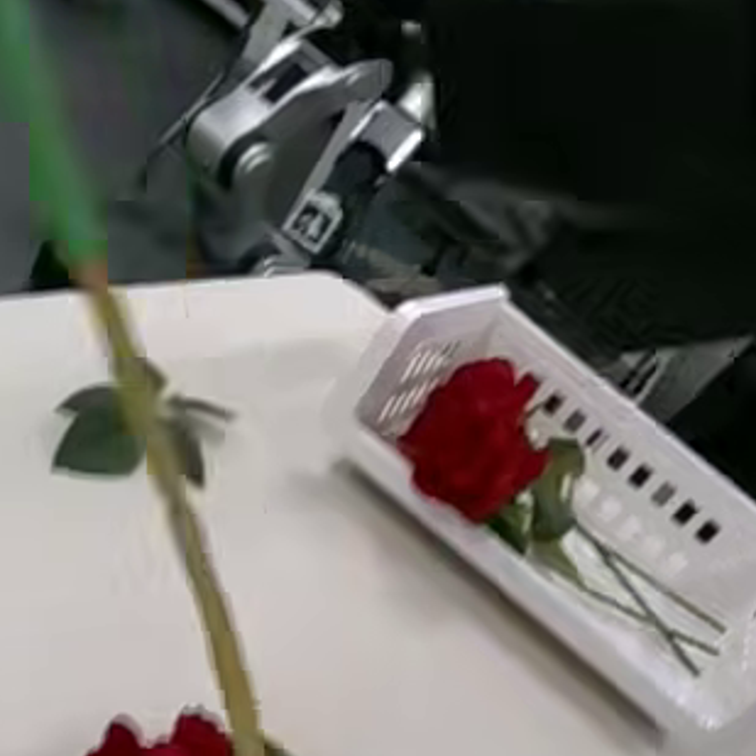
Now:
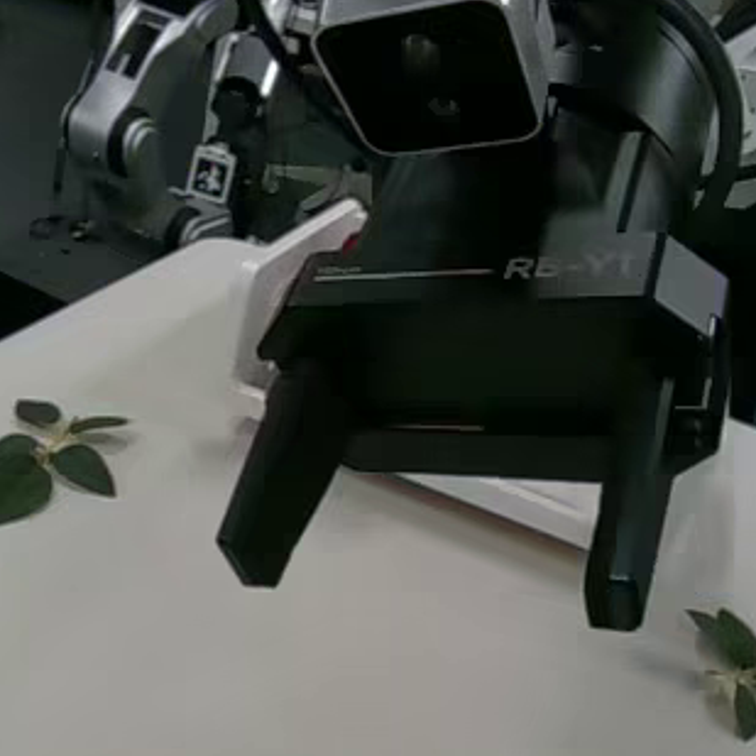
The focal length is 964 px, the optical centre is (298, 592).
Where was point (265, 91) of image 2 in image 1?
[390, 166]
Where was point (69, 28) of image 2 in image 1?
[196, 45]
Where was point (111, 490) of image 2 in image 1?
[200, 481]
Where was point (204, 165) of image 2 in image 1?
[310, 209]
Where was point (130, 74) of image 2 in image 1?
[269, 101]
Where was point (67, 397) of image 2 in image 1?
[172, 370]
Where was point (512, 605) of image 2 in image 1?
[574, 751]
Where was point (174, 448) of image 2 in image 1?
[269, 464]
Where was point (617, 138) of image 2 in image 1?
out of view
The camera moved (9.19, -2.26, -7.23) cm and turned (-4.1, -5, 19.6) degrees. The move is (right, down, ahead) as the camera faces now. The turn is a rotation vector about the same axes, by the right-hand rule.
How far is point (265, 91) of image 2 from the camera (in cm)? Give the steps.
Same point in image 1: (390, 166)
Lens distortion: small
Without the rotation = (390, 166) rotated by (4.1, 5, -19.6) degrees = (312, 58)
Shift in x = 312 - 265 = 47 px
Pixels from centre = 312 - 298 = 14 px
Depth = (focal length × move right - pixels from centre × move ahead) / shift = (964 × 9.19 - 14 × (-7.23)) / 47 = (8859.16 - (-101.22)) / 47 = 8960.38 / 47 = 190.6 cm
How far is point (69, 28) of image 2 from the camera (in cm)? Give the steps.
Same point in image 1: (196, 45)
Lens distortion: too large to triangulate
Depth by eye ≈ 549.0 cm
